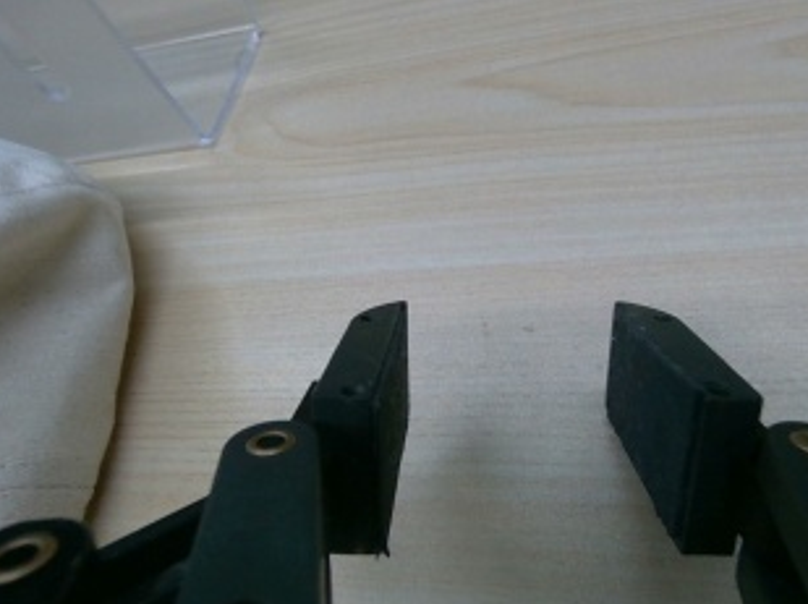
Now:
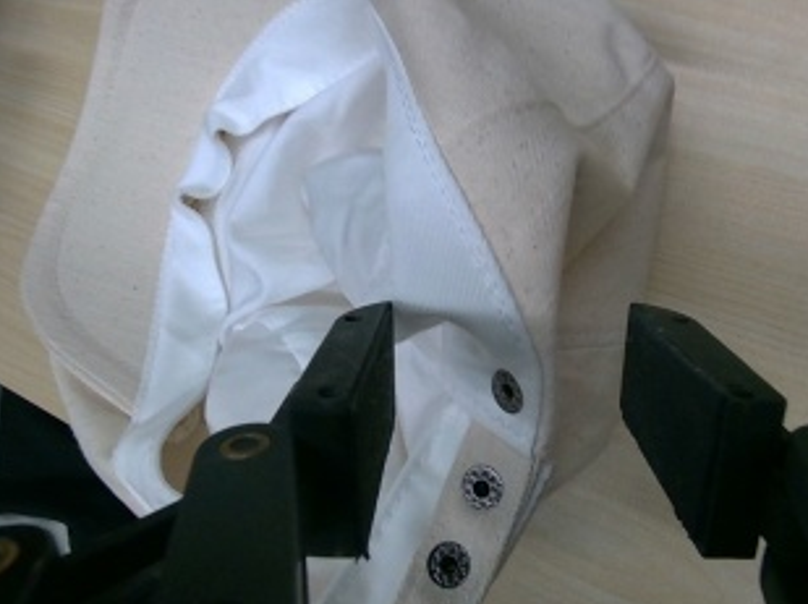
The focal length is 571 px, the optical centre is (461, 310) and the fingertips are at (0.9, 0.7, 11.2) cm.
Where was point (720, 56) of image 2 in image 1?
[207, 204]
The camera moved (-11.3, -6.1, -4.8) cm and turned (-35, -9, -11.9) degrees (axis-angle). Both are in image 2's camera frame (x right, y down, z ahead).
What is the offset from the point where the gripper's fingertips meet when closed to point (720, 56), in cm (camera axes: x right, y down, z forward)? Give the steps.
In image 1: (207, 204)
Lens distortion: small
Corrected for the turn = (207, 204) rotated by (35, 9, 11.9) degrees = (309, -314)
Disparity in x = 309 − 720 = -411 px
Pixels from centre = 309 − 461 = -152 px
Depth = (focal length × move right − pixels from centre × move ahead) / disparity = (571 × (-11.3) − (-152) × (-4.8)) / (-411) = (-6452.3 − 729.6) / (-411) = -7181.9 / (-411) = 17.5 cm
Right of the camera = (x − centre x) × depth / focal length = (720 − 461) × 17.5 / 571 = 7.9 cm
Down from the camera = (y − centre y) × depth / focal length = (56 − 310) × 17.5 / 571 = -7.8 cm
Offset = (right, down, depth) − fingertips = (7.9, -7.8, 17.5) − (0.9, 0.7, 11.2) = (7.0, -8.5, 6.3) cm
Between the fingers? no
